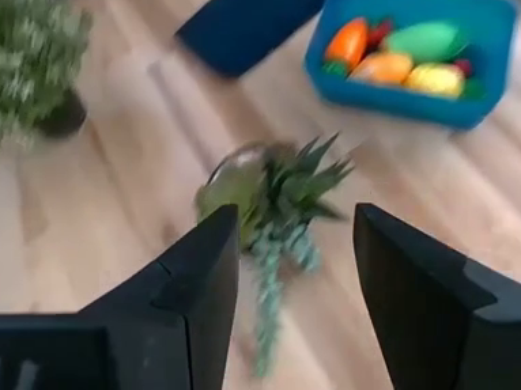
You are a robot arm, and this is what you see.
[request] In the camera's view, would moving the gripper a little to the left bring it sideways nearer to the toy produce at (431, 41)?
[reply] No.
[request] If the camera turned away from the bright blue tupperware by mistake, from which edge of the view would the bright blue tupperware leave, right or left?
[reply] Right.
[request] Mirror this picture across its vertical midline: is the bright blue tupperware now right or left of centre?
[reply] Left.
